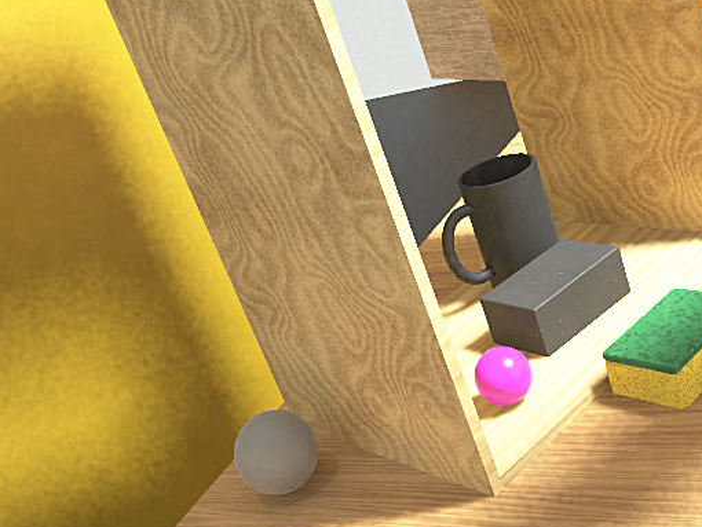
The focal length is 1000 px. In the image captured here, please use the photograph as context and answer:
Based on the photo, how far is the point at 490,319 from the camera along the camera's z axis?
2.440 ft

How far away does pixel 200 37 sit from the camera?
0.588 m

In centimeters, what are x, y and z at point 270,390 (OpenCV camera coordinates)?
(-10.8, 17.1, 135.0)

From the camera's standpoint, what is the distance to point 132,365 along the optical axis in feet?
3.791

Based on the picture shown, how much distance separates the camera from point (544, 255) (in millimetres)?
770

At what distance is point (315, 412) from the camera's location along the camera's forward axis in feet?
2.404

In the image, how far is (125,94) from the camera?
3.881 ft

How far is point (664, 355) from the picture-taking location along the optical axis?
2.015ft

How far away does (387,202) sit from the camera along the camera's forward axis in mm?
532

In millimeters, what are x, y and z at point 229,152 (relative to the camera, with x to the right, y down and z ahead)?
(-76, -70, 632)

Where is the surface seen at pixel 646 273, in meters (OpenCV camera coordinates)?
(0.232, 0.008, 0.772)

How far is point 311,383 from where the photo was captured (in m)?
0.713
